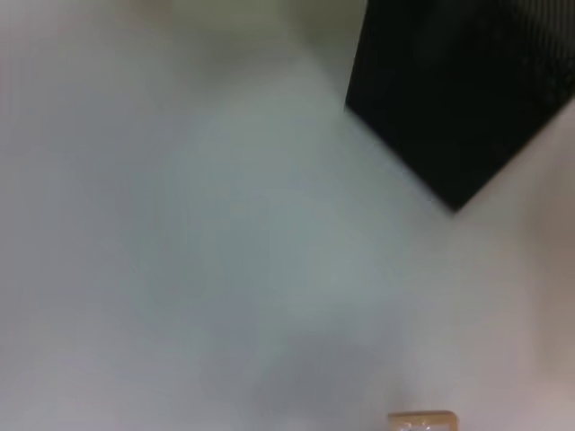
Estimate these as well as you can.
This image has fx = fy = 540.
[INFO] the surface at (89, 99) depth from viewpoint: 250 millimeters.
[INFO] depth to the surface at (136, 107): 250 millimeters.
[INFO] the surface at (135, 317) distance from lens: 225 millimeters.
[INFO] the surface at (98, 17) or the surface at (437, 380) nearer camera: The surface at (437, 380).
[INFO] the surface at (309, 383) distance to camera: 219 millimeters.
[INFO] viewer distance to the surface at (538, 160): 246 millimeters.
